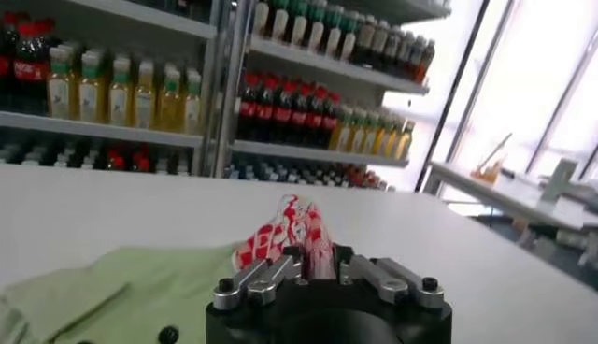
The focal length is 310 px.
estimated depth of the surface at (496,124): 104 in
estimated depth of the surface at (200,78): 40 in
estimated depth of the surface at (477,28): 51 in
